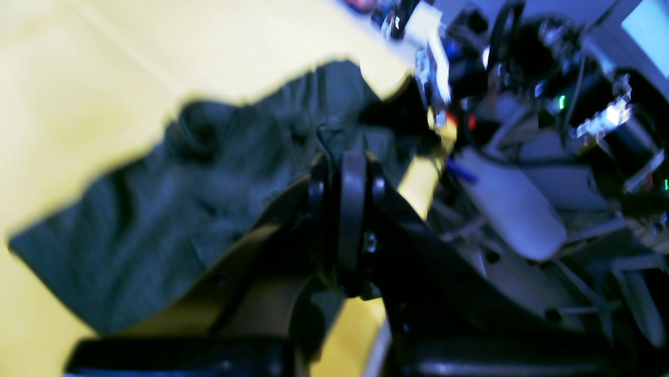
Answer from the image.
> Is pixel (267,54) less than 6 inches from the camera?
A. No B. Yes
A. No
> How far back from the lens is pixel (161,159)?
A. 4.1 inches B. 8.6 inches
B. 8.6 inches
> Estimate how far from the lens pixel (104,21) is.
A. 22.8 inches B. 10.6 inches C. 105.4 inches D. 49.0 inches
B. 10.6 inches
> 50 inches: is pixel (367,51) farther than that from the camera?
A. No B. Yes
A. No
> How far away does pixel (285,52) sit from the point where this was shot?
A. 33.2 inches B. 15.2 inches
B. 15.2 inches
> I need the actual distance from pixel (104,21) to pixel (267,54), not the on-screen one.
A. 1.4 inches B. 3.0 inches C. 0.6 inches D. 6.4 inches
D. 6.4 inches
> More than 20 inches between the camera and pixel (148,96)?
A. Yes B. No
B. No
